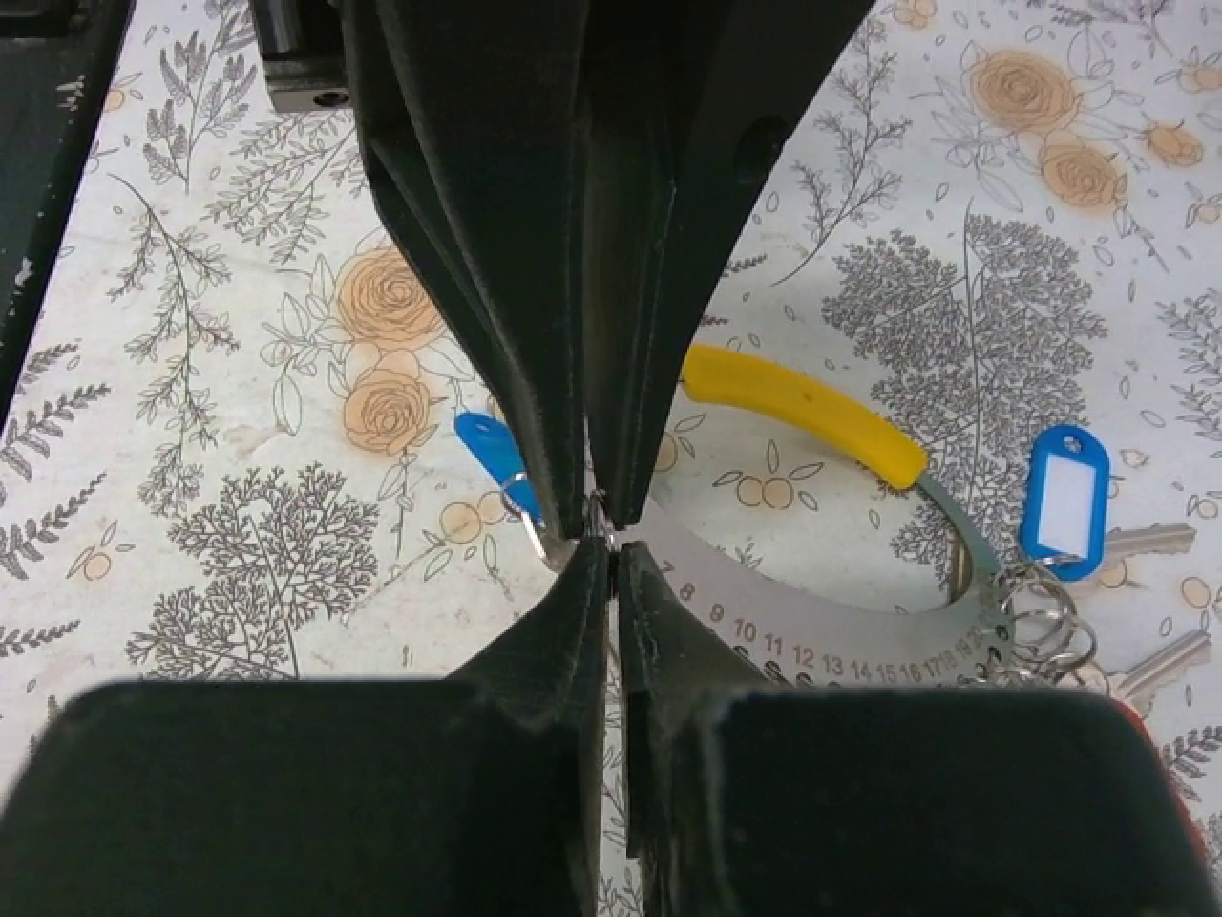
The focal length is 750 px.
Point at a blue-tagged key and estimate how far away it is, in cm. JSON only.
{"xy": [1066, 486], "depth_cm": 21.5}
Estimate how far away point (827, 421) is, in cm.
19.9
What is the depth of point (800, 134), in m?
0.26
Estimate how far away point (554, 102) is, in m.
0.08
